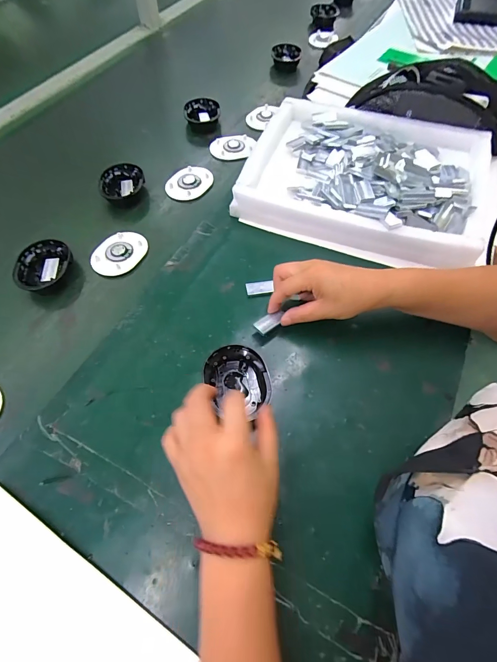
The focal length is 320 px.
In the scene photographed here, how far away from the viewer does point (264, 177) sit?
53.2 cm

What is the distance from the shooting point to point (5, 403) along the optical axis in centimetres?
36.6

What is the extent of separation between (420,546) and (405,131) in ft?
2.087

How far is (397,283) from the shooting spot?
359 mm

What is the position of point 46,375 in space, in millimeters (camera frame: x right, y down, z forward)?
(-244, 54, 379)

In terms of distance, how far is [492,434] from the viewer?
21.3 centimetres

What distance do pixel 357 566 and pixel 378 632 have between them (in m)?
0.046

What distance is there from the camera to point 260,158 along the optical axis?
563mm

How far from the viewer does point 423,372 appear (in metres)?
0.379

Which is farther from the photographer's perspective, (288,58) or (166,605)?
(288,58)

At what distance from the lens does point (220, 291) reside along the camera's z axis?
448 millimetres

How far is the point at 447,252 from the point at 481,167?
241 mm

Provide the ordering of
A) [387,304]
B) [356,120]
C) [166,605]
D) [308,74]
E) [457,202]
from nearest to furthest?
[166,605], [387,304], [457,202], [356,120], [308,74]

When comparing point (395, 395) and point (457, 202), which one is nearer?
point (395, 395)

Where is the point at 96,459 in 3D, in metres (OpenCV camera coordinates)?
(-0.161, 0.137, 0.328)

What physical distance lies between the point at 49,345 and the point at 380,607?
450 mm

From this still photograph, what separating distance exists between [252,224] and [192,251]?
109mm

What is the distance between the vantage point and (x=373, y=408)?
1.184 ft

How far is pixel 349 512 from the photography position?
0.305 meters

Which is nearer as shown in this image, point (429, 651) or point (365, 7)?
point (429, 651)

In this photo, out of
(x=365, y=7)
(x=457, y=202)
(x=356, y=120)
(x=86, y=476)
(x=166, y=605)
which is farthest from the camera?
(x=365, y=7)

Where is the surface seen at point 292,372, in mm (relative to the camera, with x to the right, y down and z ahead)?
(51, 51, 381)

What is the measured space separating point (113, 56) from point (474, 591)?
109.7cm
